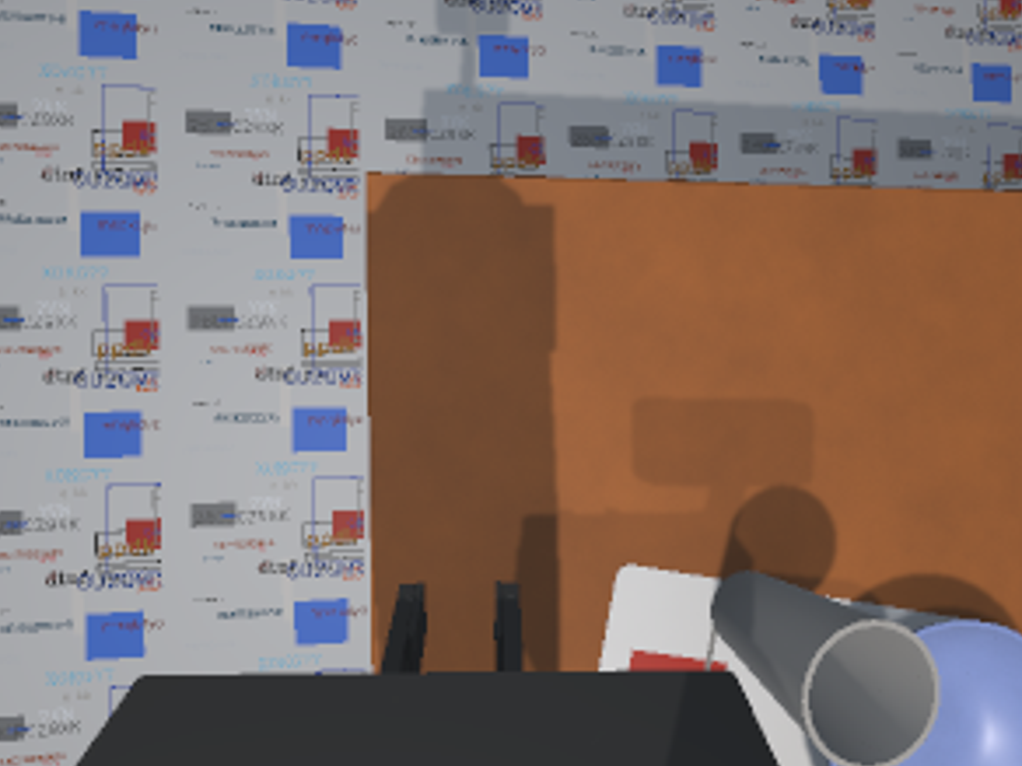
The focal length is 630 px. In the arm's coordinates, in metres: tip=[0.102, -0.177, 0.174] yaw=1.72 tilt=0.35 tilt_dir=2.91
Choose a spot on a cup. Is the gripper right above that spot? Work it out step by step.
Cup: pixel (852, 683)
Where the gripper would land: (432, 474)
Error right in the image ≈ 0.214 m
Error up in the image ≈ -0.105 m
Image right, in the arm's axes = (cos(yaw), sin(yaw)) = (cos(1.72), sin(1.72)) = (-0.149, 0.989)
Image up, in the arm's axes = (-sin(yaw), cos(yaw)) = (-0.989, -0.149)
Move = error right * image right + error up * image up = 0.214 * (-0.149, 0.989) + (-0.105) * (-0.989, -0.149) = (0.072, 0.227) m
New position = tip + move = (0.102, -0.177) + (0.072, 0.227) = (0.174, 0.050) m
Length of the move = sqrt(0.072^2 + 0.227^2) = 0.238 m
Lined up (within 0.02 m)? 0.238 >= 0.02, so no
